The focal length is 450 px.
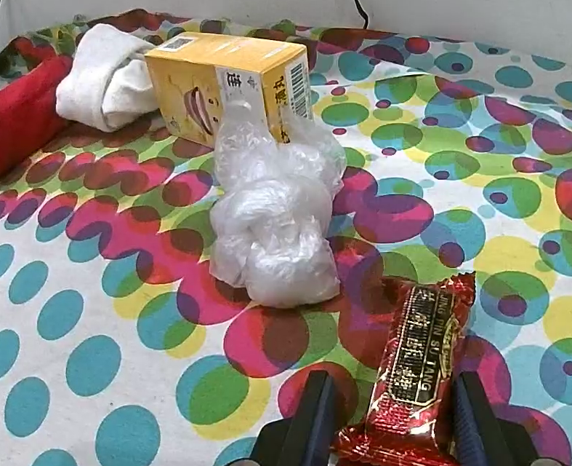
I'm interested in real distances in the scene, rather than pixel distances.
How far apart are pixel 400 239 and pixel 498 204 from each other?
45 mm

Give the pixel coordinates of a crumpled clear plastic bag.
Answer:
(276, 231)

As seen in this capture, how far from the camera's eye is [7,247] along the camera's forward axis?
20.7 cm

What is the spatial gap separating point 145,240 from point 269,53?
0.306 ft

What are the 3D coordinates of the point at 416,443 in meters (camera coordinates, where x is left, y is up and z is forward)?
(-0.030, -0.051, 0.097)

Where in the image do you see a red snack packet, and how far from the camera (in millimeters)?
(421,369), 107 millimeters

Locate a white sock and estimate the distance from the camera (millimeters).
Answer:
(101, 89), 234 millimeters

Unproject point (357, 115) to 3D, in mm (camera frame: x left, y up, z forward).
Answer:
(-35, 61, 226)

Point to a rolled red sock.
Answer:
[17, 121]

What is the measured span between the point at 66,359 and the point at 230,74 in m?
0.129

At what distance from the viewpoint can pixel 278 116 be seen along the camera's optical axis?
0.185m

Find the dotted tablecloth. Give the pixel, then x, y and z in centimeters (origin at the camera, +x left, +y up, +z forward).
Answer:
[28,362], at (10.7, -4.7, 15.4)

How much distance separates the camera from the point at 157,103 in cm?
23.2

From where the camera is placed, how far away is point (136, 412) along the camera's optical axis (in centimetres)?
13.2

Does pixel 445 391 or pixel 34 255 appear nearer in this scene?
pixel 445 391

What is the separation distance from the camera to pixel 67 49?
37.6cm

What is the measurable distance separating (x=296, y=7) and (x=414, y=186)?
191 millimetres

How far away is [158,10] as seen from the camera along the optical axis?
0.333 metres

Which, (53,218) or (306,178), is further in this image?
(53,218)

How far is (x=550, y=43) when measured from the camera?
24.0 cm

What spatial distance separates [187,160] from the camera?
0.222 meters

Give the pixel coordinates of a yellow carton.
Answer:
(229,96)

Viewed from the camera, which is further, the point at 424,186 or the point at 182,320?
the point at 424,186
